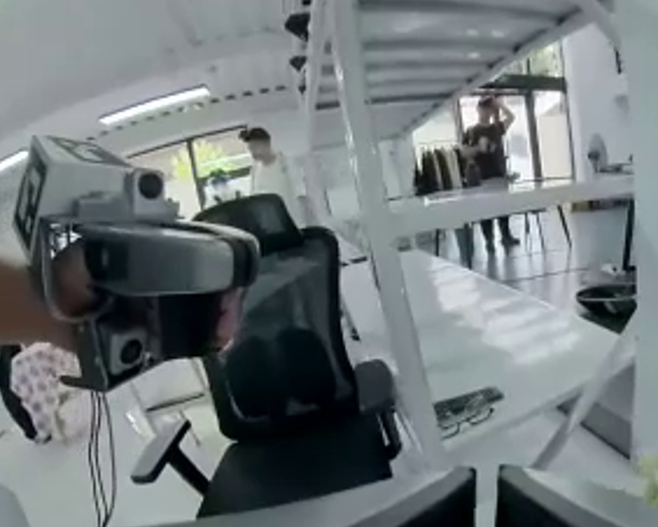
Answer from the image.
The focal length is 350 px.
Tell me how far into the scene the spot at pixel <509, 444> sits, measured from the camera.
97.5 centimeters from the camera.
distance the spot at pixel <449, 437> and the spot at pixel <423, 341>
About 45.5 centimeters apart.
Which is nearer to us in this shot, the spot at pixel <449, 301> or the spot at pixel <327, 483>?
I'd say the spot at pixel <327, 483>.
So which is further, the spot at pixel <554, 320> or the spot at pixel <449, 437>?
The spot at pixel <554, 320> is further away.
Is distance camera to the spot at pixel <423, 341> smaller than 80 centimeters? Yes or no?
No.
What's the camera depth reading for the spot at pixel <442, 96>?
Maybe 138.4 centimeters.
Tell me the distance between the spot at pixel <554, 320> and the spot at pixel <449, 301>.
Close to 47.1 centimeters.
